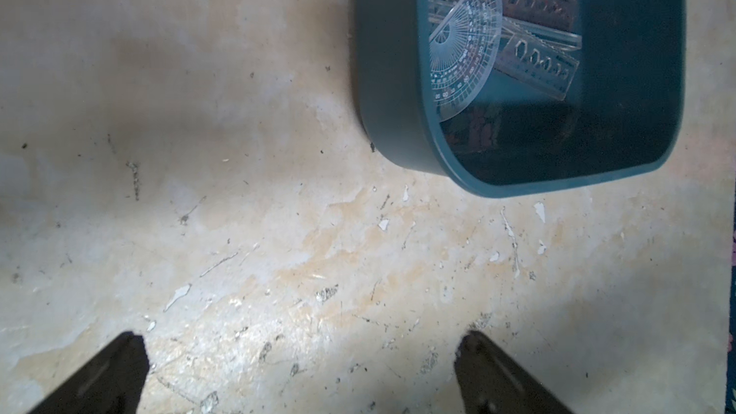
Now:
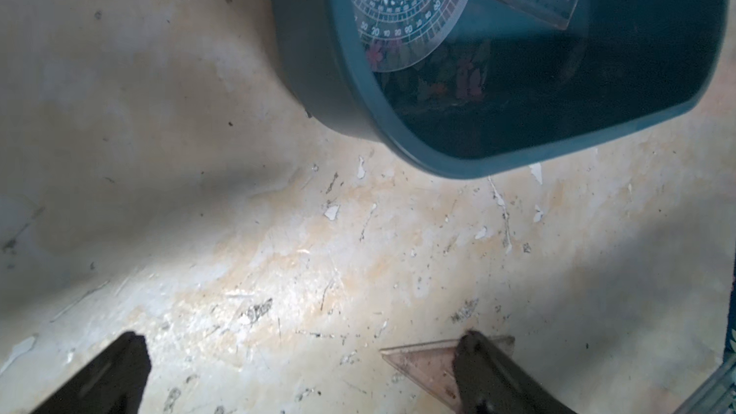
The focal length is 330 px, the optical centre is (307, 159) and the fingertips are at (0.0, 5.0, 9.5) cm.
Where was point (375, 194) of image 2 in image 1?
[415, 214]
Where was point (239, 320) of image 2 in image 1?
[315, 297]
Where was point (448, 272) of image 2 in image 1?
[468, 286]
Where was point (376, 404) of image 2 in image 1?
[407, 389]
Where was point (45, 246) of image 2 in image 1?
[203, 222]
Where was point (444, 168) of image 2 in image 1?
[475, 187]
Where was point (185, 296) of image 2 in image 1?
[282, 273]
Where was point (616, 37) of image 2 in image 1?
[602, 107]
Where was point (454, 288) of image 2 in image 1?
[472, 300]
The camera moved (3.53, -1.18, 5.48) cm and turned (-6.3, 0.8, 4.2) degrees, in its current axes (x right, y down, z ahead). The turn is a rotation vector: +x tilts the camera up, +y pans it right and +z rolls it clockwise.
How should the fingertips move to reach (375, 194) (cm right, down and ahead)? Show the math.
Same point in image 1: (415, 214)
Lens distortion: small
With the camera's turn undone = (415, 214) rotated by (6.3, -0.8, -4.2) degrees = (411, 169)
Shift in x = 411 - 375 = 36 px
Pixels from centre = 411 - 307 = 104 px
Depth = (focal length * move right - pixels from centre * move ahead) / shift = (330 * 3.53 - 104 * 5.48) / 36 = (1164.9 - 569.92) / 36 = 594.98 / 36 = 16.5 cm
Right of the camera = (x - centre x) * depth / focal length = (375 - 307) * 16.5 / 330 = 3.4 cm
Down from the camera = (y - centre y) * depth / focal length = (194 - 159) * 16.5 / 330 = 1.8 cm
From the fingertips = (right, down, depth) - fingertips = (3.4, 1.8, 16.5) - (0.0, 5.0, 9.5) = (3.4, -3.2, 7.0) cm
If I closed now, would that point be between the fingertips? no
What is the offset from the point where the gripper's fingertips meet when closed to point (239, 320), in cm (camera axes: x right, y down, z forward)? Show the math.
Same point in image 1: (315, 297)
Lens distortion: small
With the camera's turn undone = (315, 297) rotated by (6.3, -0.8, -4.2) degrees = (319, 255)
Shift in x = 319 - 239 = 80 px
Pixels from centre = 319 - 307 = 12 px
Depth = (focal length * move right - pixels from centre * move ahead) / shift = (330 * 3.53 - 12 * 5.48) / 80 = (1164.9 - 65.76) / 80 = 1099.14 / 80 = 13.7 cm
Right of the camera: about -2.8 cm
Down from the camera: about 6.2 cm
From the fingertips = (right, down, depth) - fingertips = (-2.8, 6.2, 13.7) - (0.0, 5.0, 9.5) = (-2.8, 1.2, 4.2) cm
If I closed now, would that point be between the fingertips? no
